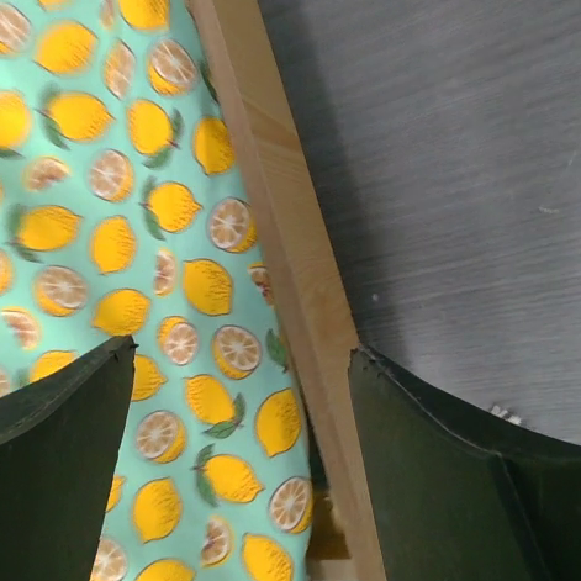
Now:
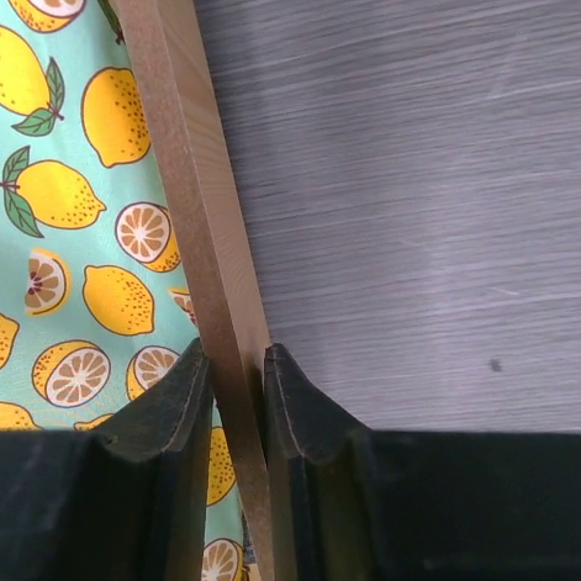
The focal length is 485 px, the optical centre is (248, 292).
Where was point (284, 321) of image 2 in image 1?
[417, 297]
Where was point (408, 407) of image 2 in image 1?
[550, 373]
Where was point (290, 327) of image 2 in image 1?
[423, 302]
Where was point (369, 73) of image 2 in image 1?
[474, 76]
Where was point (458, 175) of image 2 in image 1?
[571, 147]
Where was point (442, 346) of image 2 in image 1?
[577, 309]
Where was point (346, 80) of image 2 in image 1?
[454, 86]
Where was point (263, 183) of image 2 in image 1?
[389, 180]
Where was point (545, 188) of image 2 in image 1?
out of view
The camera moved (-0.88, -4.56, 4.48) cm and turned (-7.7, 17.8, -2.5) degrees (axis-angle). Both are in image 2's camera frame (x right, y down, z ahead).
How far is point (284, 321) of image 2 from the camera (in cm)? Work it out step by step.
Same point in image 1: (417, 297)
Lens distortion: small
Corrected for the turn = (417, 297) rotated by (7.7, -17.8, 2.5) degrees = (261, 236)
Parallax in y = 236 − 321 = -85 px
Pixels from centre = 236 − 292 = -56 px
Depth = (focal length × move down − pixels from centre × move ahead) / parallax = (485 × (-4.56) − (-56) × 4.48) / (-85) = (-2211.6 − (-250.88)) / (-85) = -1960.72 / (-85) = 23.1 cm
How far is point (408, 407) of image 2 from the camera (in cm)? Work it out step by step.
Same point in image 1: (550, 373)
Lens distortion: small
Corrected for the turn = (550, 373) rotated by (7.7, -17.8, 2.5) degrees = (365, 309)
Parallax in y = 309 − 407 = -98 px
Pixels from centre = 309 − 292 = 17 px
Depth = (focal length × move down − pixels from centre × move ahead) / parallax = (485 × (-4.56) − 17 × 4.48) / (-98) = (-2211.6 − 76.16) / (-98) = -2287.76 / (-98) = 23.3 cm
